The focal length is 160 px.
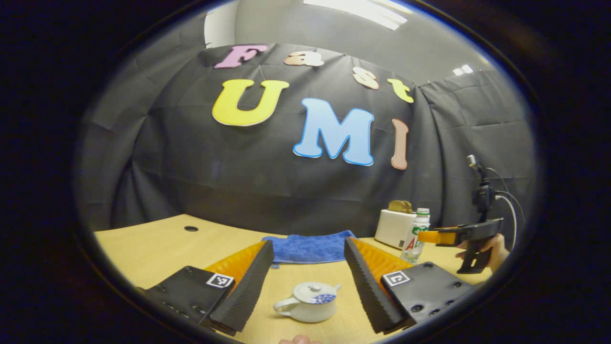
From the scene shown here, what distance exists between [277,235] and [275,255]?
232mm

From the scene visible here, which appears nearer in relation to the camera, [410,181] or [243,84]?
[243,84]

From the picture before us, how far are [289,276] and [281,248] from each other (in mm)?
121

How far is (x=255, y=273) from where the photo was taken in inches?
3.25

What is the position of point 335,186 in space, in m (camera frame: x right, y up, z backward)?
(0.127, -0.060, -0.634)

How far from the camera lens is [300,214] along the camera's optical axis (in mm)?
606

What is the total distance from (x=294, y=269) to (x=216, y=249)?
9.76 inches

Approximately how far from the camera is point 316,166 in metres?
0.629

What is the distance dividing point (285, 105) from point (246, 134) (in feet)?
0.787

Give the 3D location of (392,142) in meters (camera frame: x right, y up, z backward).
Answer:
(0.479, 0.198, -0.715)

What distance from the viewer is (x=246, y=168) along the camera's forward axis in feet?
1.927

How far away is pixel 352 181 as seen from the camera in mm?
648

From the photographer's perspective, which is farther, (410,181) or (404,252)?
(410,181)

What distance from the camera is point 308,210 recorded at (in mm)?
611

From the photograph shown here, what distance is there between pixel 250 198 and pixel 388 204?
1.998ft

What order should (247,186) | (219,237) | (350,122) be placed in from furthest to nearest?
(350,122) → (247,186) → (219,237)

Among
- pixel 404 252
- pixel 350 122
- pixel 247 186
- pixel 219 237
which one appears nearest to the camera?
pixel 404 252

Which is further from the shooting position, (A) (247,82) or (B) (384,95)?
(B) (384,95)

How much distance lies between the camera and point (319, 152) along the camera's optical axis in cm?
63.6

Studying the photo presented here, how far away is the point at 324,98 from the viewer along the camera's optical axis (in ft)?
2.236

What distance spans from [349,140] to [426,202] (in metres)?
0.647

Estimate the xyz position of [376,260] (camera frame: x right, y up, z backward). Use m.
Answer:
(0.054, -0.075, -0.088)

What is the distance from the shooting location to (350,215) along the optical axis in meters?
0.633
